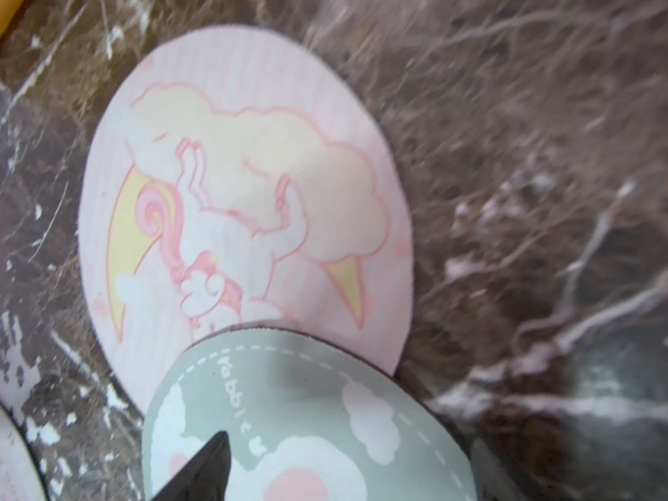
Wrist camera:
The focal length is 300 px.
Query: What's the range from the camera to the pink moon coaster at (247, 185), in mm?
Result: 123 mm.
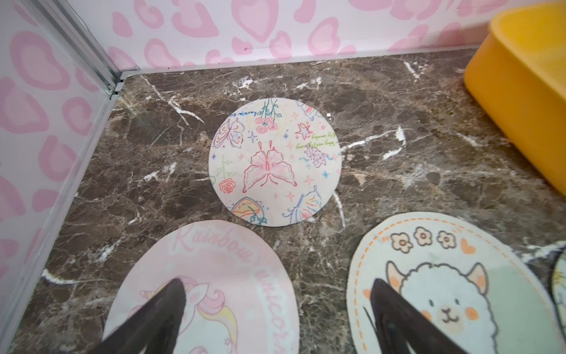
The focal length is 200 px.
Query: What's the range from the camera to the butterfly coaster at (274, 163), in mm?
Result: 249 mm.
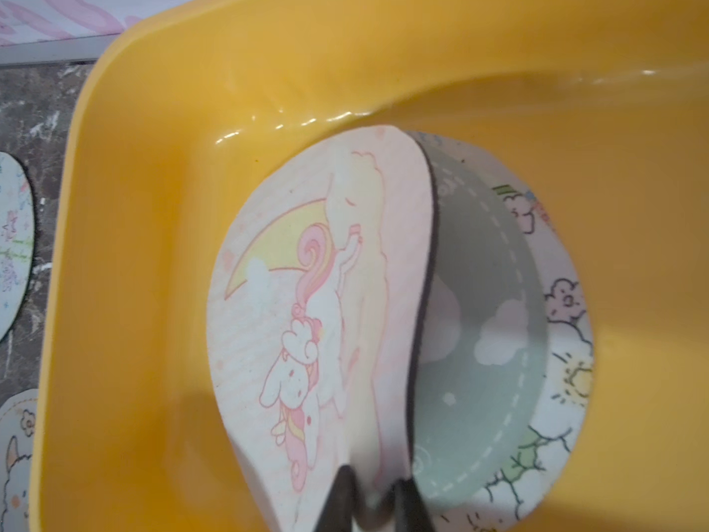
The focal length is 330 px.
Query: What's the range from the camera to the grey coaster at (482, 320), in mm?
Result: 141 mm.
